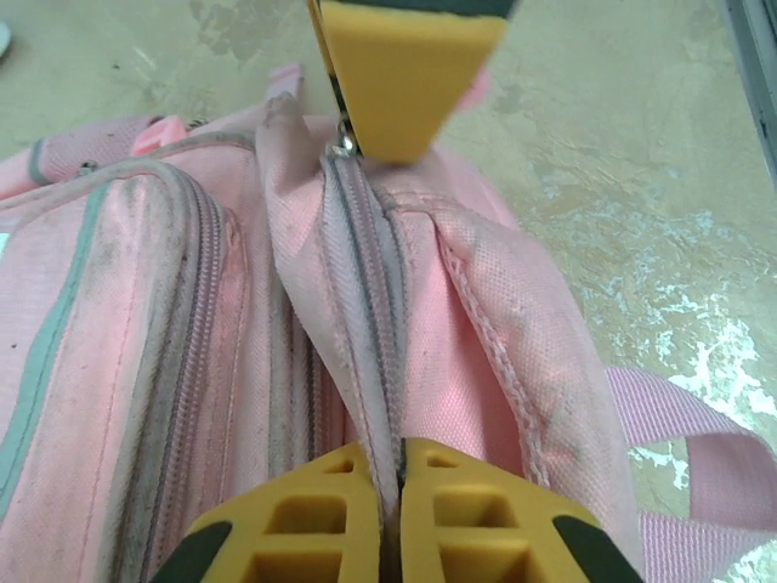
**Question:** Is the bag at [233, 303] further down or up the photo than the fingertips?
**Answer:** In the photo, the bag at [233, 303] appears further up.

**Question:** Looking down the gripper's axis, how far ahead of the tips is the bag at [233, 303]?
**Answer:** For the fingertips to be even with the bag at [233, 303], the arm must advance 0.05 m.

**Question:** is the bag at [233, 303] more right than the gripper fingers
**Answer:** no

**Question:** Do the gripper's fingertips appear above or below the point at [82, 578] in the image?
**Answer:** The gripper's fingertips appear above the point at [82, 578] in the image.

